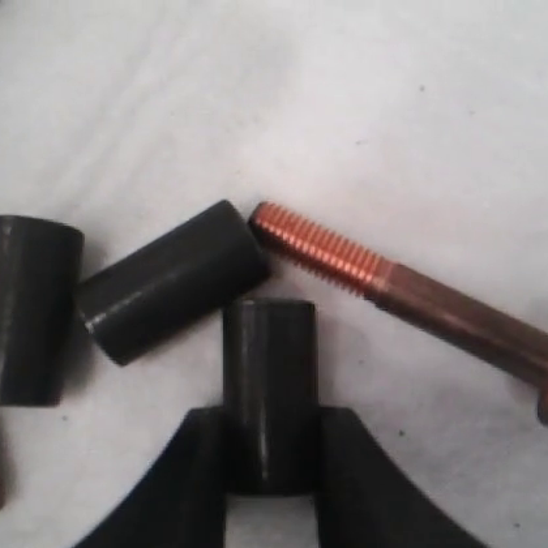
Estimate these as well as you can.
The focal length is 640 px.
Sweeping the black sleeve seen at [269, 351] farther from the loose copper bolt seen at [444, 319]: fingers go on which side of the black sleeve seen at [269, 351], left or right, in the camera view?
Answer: right
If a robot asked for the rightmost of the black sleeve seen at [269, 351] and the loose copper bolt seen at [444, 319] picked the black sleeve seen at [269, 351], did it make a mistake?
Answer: yes
